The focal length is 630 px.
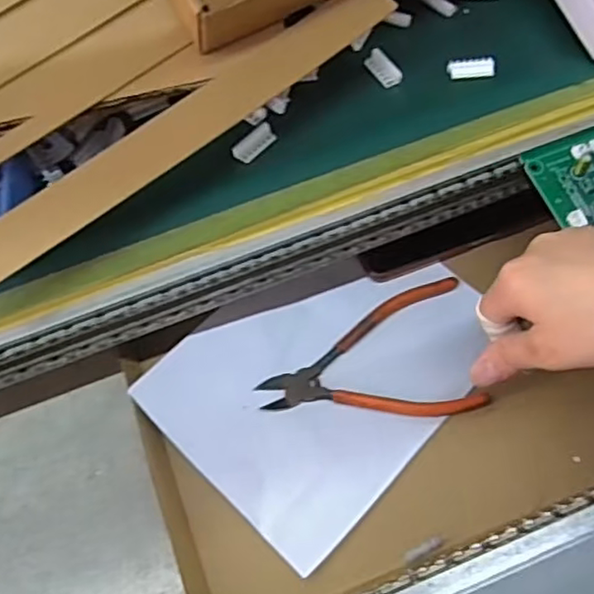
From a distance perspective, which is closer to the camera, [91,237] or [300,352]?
[91,237]

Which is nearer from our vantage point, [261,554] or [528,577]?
[528,577]

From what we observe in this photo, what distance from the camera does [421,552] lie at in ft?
1.279

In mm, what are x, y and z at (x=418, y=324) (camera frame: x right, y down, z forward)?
(86, 20, 448)

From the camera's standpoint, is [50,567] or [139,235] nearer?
[139,235]

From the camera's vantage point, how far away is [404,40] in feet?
1.376

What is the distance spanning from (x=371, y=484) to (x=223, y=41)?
0.926 feet

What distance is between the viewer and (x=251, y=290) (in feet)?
1.290

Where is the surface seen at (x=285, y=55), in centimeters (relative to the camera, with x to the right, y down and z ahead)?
(-0.6, -13.3, 34.6)

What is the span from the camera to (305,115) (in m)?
0.397

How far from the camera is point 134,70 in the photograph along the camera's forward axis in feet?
1.105

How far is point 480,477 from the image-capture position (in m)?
0.419

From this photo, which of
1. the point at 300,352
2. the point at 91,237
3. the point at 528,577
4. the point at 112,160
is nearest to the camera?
the point at 528,577

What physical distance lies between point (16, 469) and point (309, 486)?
0.198 m

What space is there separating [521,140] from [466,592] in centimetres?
25.9

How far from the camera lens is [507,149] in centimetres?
38.7

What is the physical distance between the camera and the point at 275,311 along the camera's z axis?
0.464 meters

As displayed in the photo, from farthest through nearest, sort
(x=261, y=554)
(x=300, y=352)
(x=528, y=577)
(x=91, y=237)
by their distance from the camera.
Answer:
(x=300, y=352) > (x=261, y=554) > (x=91, y=237) > (x=528, y=577)

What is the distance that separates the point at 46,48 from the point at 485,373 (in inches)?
11.63

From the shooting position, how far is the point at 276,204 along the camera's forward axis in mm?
366

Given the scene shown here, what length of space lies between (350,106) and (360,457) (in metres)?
0.227

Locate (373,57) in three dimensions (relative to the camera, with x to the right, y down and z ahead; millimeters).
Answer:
(50, -155, 409)

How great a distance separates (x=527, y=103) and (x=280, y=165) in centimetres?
15.7
